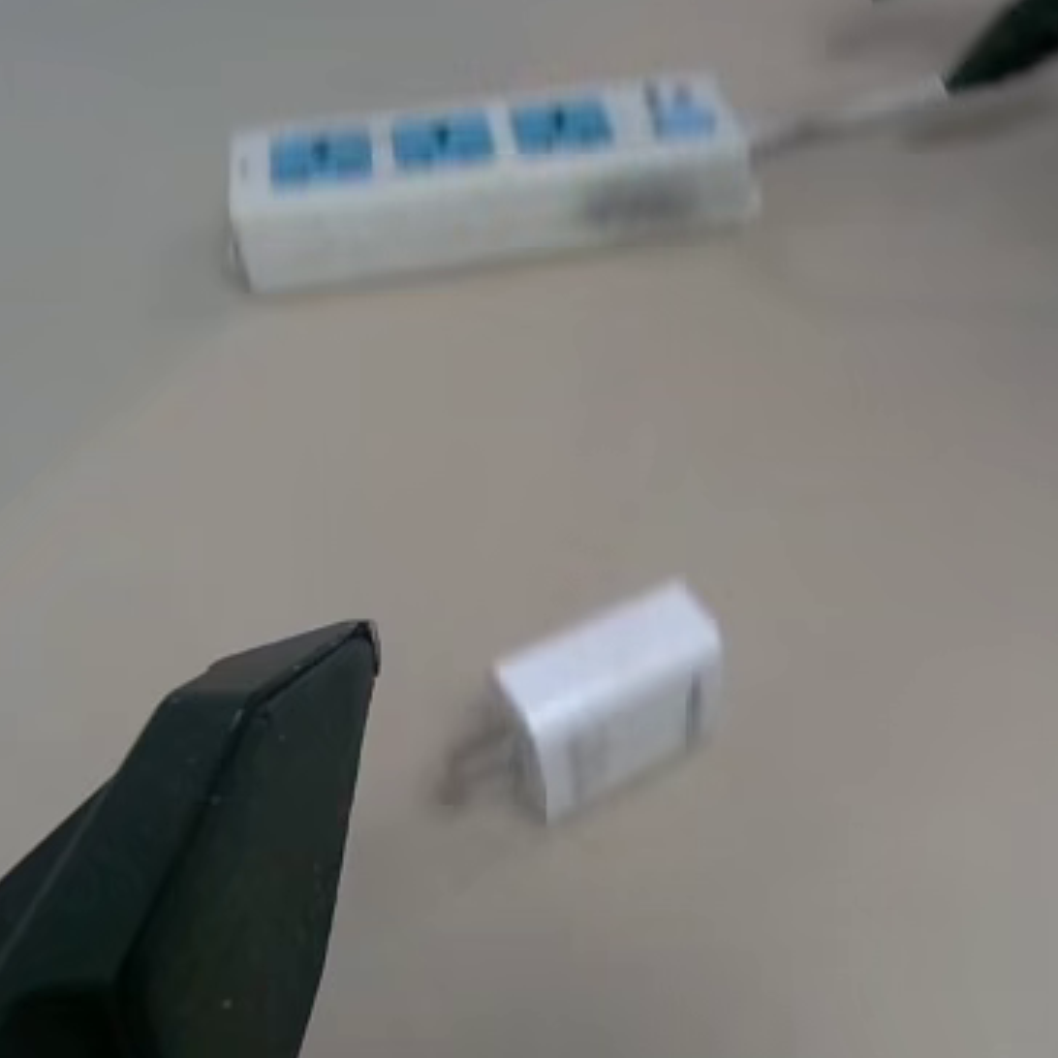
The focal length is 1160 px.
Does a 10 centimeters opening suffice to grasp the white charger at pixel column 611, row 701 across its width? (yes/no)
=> Yes
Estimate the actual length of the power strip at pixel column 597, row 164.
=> Maybe 16.6 centimeters.
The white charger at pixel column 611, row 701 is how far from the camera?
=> Its depth is about 22.8 centimeters.
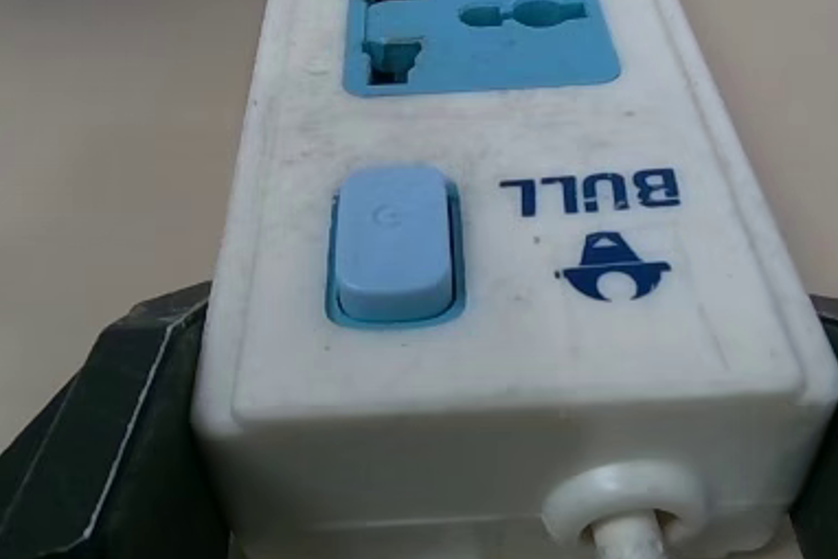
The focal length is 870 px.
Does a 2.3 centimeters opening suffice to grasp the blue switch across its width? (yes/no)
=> Yes
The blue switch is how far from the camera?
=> Its depth is about 7.5 centimeters.
